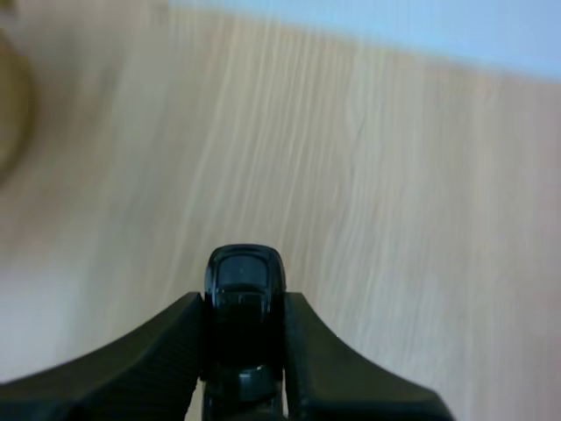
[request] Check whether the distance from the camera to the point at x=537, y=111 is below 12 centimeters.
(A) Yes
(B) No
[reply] B
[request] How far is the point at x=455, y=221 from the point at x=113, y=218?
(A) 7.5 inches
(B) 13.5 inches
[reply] A
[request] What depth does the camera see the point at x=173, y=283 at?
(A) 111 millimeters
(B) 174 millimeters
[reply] B
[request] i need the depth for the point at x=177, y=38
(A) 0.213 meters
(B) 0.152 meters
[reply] A
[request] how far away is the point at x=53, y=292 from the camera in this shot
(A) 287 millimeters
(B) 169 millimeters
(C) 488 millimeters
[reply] B
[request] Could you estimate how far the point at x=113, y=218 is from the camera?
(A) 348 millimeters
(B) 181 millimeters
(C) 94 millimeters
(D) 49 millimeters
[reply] B
